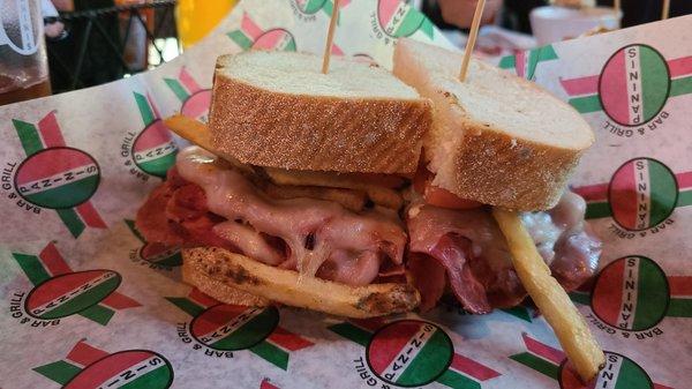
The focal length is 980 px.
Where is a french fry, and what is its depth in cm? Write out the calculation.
Position in the image: (293, 286)
Opposite edges: (182, 266), (413, 307)
Size in the image = √((413 - 182)² + (307 - 266)²) = 235 px
Physical size ≈ 7.9 cm
Depth = focal length · physical size / size in the image = 980 · 7.9 / 235 = 32.9 cm
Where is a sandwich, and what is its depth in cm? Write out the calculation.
Position in the image: (382, 191)
Opposite edges: (171, 170), (583, 211)
Size in the image = √((583 - 171)² + (211 - 170)²) = 414 px
Physical size ≈ 14.3 cm
Depth = focal length · physical size / size in the image = 980 · 14.3 / 414 = 33.9 cm
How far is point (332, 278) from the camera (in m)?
0.337
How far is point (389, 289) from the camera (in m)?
0.332
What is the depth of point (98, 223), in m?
0.379
